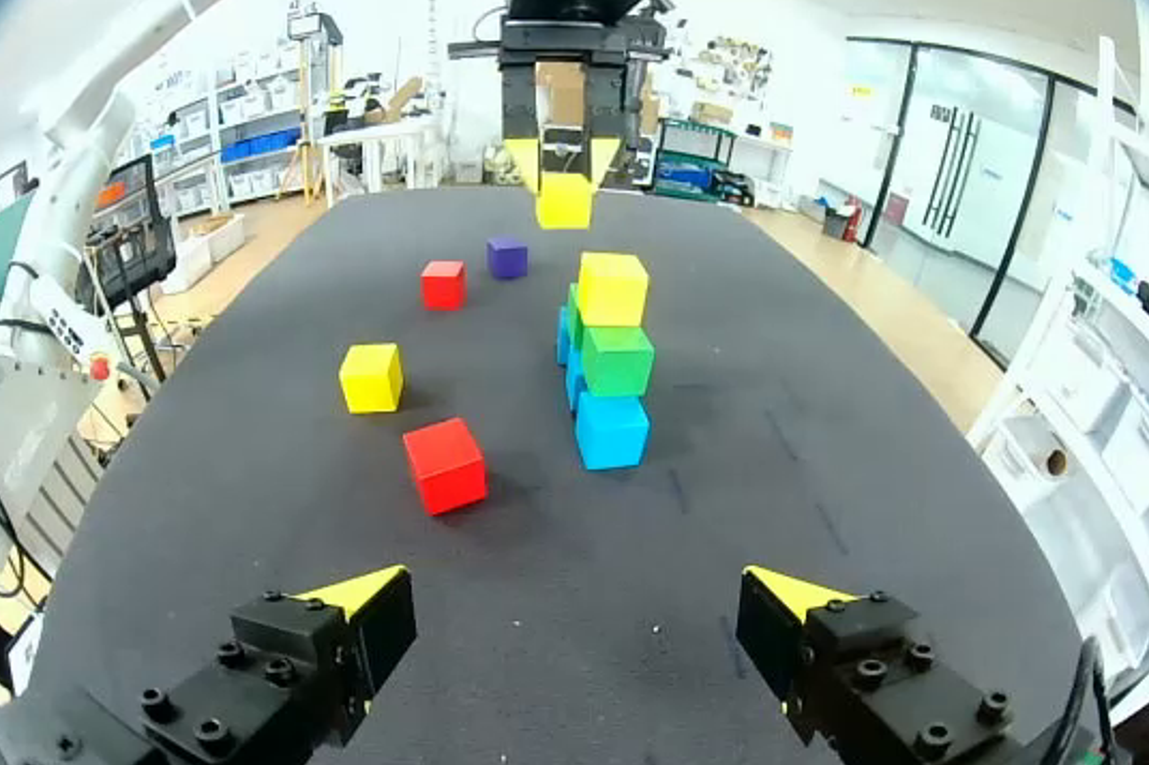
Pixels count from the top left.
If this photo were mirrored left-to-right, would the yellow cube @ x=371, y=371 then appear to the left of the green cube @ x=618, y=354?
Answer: no
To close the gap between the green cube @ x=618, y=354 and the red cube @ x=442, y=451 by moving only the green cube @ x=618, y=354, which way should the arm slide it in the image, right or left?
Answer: left
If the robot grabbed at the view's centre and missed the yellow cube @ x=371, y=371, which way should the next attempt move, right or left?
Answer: left
